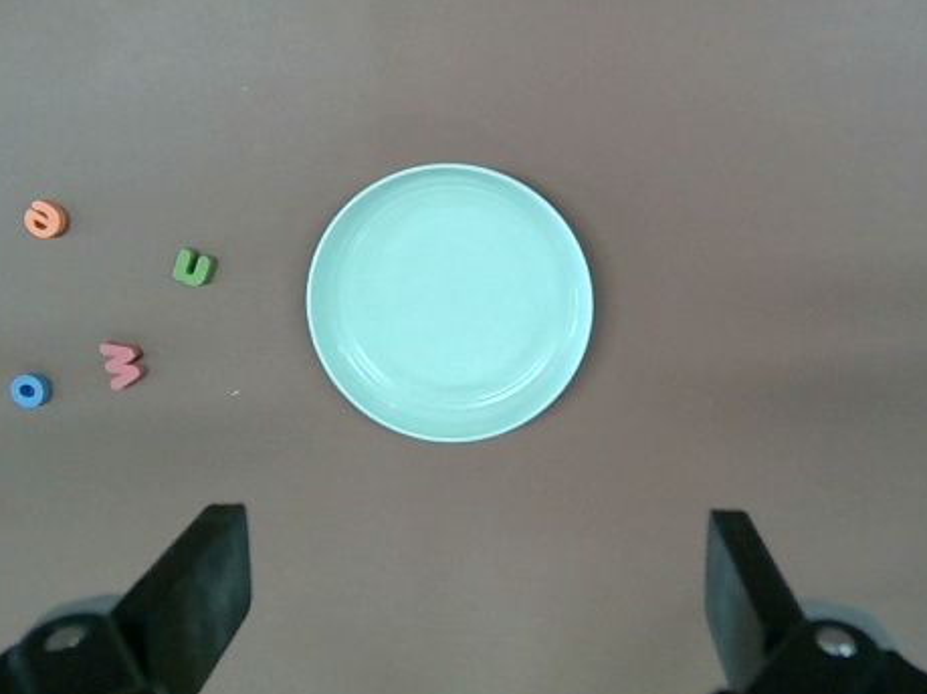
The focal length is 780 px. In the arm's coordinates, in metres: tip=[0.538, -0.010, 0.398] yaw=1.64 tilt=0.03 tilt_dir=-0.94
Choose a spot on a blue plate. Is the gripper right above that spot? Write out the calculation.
Blue plate: pixel (447, 285)
Spot straight below the gripper: (530, 254)
Error right in the picture ≈ -0.060 m
Error up in the picture ≈ -0.023 m
Picture right, in the arm's axes = (cos(yaw), sin(yaw)) = (cos(1.64), sin(1.64)) = (-0.069, 0.998)
Picture up, in the arm's axes = (-sin(yaw), cos(yaw)) = (-0.998, -0.069)
Move = error right × picture right + error up × picture up = -0.060 × (-0.069, 0.998) + (-0.023) × (-0.998, -0.069) = (0.027, -0.058) m
Goal = tip + move = (0.538, -0.010) + (0.027, -0.058) = (0.565, -0.068) m
Distance to move = √(0.027² + (-0.058)²) = 0.064 m
Lined up (within 0.02 m)? 0.064 ≥ 0.02, so no
